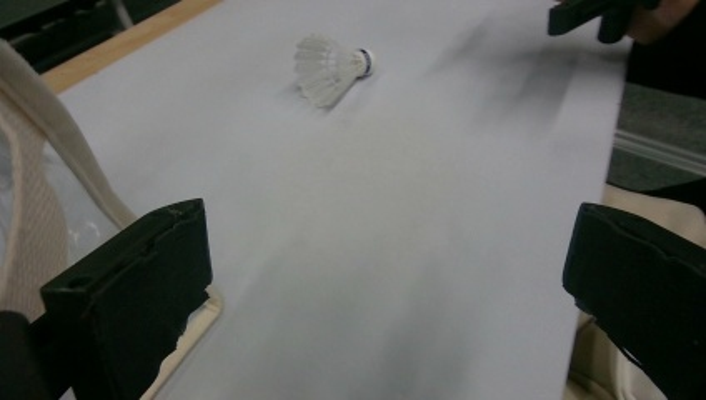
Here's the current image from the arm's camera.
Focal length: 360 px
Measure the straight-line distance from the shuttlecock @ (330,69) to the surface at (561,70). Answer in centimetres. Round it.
About 24 cm, straight-line.

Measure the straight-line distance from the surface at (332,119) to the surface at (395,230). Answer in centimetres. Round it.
About 13 cm, straight-line.

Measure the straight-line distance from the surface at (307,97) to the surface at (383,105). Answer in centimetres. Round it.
About 8 cm, straight-line.

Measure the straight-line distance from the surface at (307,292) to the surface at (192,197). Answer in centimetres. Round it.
About 12 cm, straight-line.

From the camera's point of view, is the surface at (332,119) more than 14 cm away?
yes

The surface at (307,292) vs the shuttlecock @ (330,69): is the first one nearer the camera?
yes

